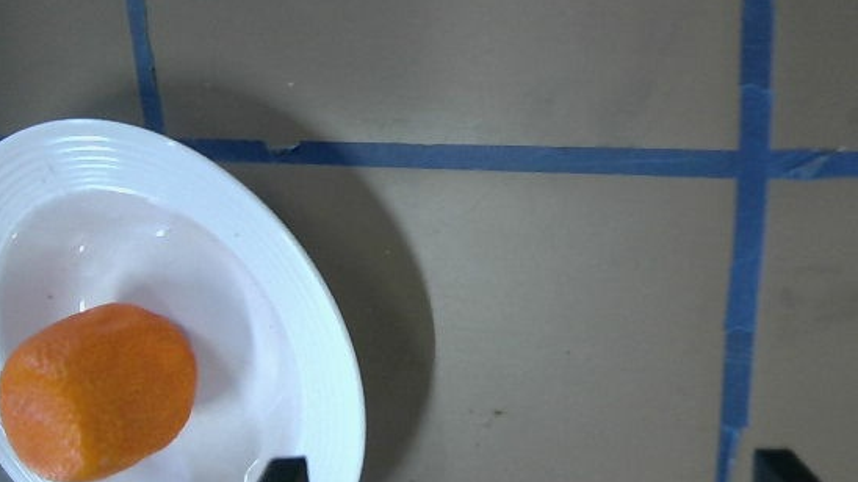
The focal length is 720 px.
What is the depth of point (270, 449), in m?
0.325
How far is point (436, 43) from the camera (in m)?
0.269
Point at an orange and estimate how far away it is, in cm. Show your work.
Pixel: (96, 392)
Edge pixels: (62, 319), (134, 462)
Span in the image = √((134 - 62)² + (462 - 319)²) = 160 px
Physical span ≈ 6.6 cm
Depth = focal length · physical span / span in the image = 720 · 6.6 / 160 = 29.7 cm
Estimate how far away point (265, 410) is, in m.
0.327
